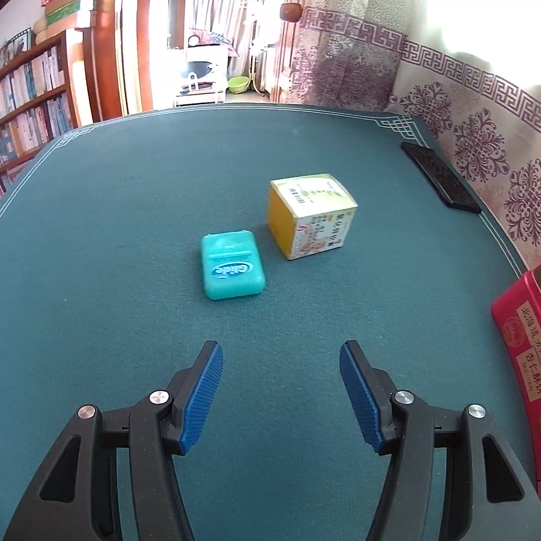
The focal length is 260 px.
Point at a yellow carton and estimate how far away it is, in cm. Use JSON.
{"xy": [310, 215], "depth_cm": 16.5}
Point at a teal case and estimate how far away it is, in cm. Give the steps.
Location: (230, 255)
Edge pixels: (203, 268), (260, 261)
Apparent size = sqrt((260 - 203)^2 + (268 - 261)^2) = 57 px
Physical size: about 3.8 cm
Distance from the camera = focal length * physical size / apparent size = 260 * 3.8 / 57 = 17.3 cm
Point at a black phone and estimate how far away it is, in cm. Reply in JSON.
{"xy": [451, 191], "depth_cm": 29.1}
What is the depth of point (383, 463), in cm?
11.7
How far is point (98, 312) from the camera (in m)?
0.154
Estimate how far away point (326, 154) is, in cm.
30.6
